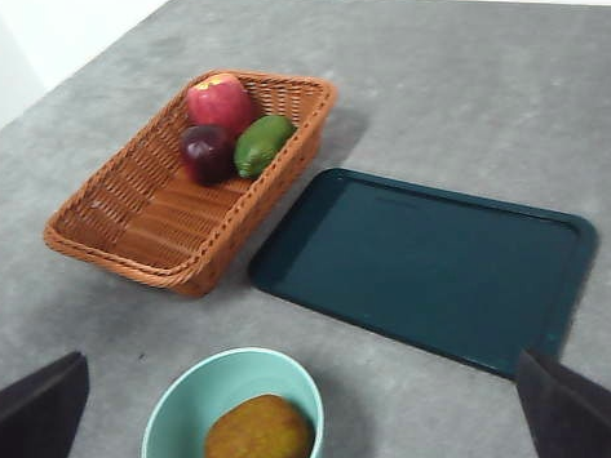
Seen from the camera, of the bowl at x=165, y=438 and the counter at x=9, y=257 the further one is the counter.
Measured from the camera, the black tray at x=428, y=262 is 49 cm away.
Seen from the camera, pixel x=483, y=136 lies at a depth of 59 cm.
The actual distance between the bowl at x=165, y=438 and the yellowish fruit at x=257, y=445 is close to 7 cm.
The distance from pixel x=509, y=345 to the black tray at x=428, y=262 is 10 cm.
